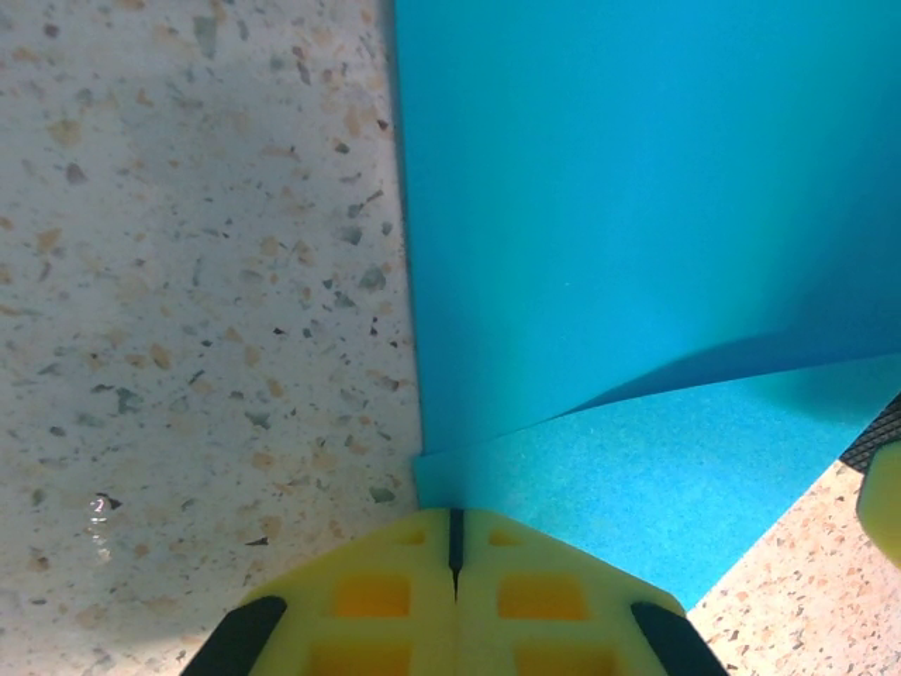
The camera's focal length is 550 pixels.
(1) So is the blue paper at (665, 485) left of the fingers, or right of them? Reply in plain English.
Solution: Right, that's it.
(2) How far forward along the gripper's axis does the blue paper at (665, 485) sit relative to the gripper's fingertips? Reply in plain English.
Solution: Still 0.014m.
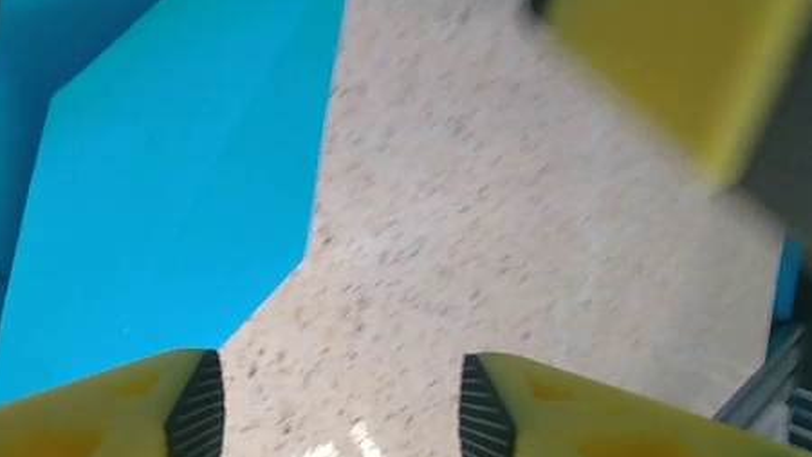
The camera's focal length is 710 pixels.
(3) So is the teal-blue sheet at (165, 35) left of the fingers, or right of them? Reply in plain English.
Solution: Left, that's it.
(4) How far forward along the gripper's axis does the teal-blue sheet at (165, 35) sit relative to the gripper's fingertips? Reply in plain English.
Solution: Still 0.082m.
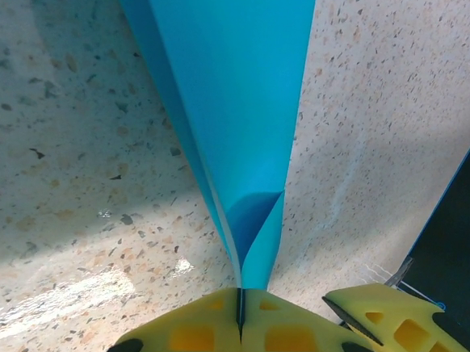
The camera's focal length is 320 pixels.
(5) How far forward along the gripper's axis does the teal-blue sheet at (224, 56) sit relative to the gripper's fingertips? Reply in plain English.
Solution: Still 0.031m.
